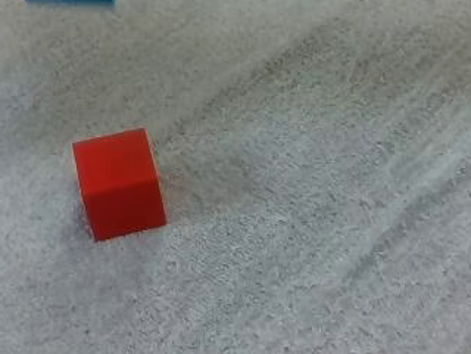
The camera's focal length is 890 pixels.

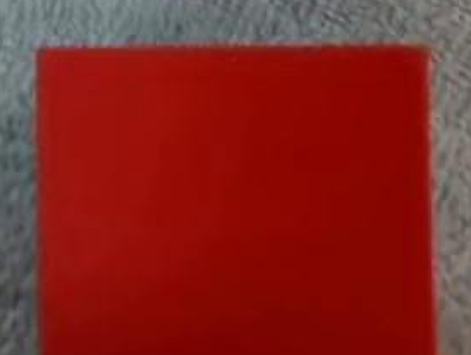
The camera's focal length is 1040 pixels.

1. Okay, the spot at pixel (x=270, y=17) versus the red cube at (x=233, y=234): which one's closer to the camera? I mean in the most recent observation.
the red cube at (x=233, y=234)
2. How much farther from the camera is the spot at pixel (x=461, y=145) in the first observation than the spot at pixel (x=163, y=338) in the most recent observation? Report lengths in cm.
40.8 centimeters
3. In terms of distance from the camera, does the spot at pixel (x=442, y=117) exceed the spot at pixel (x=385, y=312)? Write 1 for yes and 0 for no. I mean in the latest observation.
1
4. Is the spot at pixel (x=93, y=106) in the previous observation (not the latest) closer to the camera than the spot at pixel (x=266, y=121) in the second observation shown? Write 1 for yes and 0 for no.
0
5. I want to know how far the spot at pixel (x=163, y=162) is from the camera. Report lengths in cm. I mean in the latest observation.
10.2 centimeters
